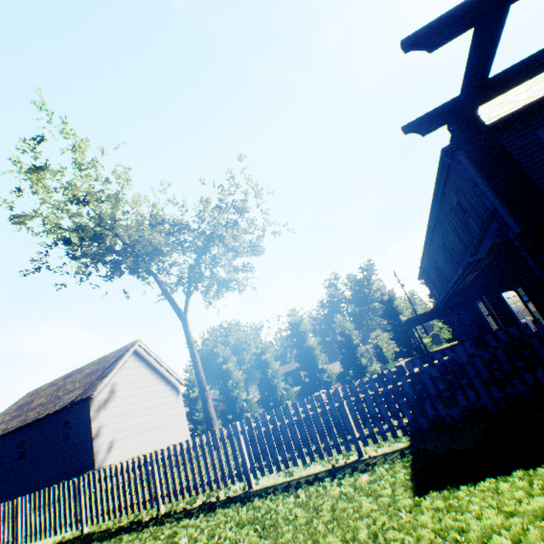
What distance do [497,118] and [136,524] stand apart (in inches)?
596

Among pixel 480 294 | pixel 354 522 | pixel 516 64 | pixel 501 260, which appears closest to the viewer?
pixel 516 64

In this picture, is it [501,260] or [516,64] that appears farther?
[501,260]

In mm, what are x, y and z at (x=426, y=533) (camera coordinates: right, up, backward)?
(1468, -2487, -2993)

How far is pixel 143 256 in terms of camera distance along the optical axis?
2336 centimetres

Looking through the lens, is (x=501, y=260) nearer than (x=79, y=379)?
Yes

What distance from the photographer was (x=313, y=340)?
36582 millimetres

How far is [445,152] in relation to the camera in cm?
993

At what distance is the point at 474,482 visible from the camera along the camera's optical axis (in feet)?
12.0

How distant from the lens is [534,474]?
11.0ft

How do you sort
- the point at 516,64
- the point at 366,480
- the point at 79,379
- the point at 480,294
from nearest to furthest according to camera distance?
the point at 516,64 < the point at 366,480 < the point at 480,294 < the point at 79,379

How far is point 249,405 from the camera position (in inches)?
1544

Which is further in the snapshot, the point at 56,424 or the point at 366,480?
the point at 56,424

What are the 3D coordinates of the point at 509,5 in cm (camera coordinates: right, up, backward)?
(116, 130, -146)

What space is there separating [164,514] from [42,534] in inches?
184

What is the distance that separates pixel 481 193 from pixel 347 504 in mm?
9458

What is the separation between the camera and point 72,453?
22.2 meters

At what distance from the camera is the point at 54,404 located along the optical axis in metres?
24.9

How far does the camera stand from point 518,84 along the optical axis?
2276 millimetres

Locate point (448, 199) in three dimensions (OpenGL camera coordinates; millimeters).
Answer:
(7299, 3001, -12628)

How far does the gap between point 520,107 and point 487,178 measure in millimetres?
10116

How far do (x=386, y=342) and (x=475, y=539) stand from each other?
235 feet

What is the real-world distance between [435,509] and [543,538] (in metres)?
1.13
